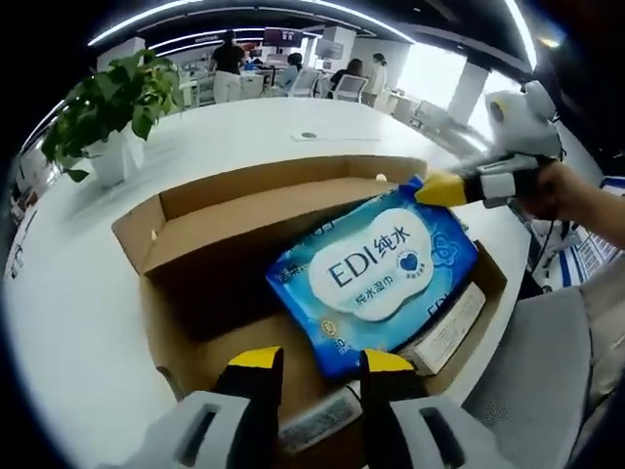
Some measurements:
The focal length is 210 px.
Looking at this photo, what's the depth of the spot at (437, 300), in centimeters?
roughly 15 centimeters

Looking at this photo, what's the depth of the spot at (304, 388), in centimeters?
roughly 15 centimeters

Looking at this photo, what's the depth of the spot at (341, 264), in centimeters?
roughly 16 centimeters

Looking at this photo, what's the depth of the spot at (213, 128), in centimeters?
roughly 45 centimeters

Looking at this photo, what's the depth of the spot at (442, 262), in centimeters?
roughly 16 centimeters

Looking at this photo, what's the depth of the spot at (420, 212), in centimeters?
roughly 17 centimeters

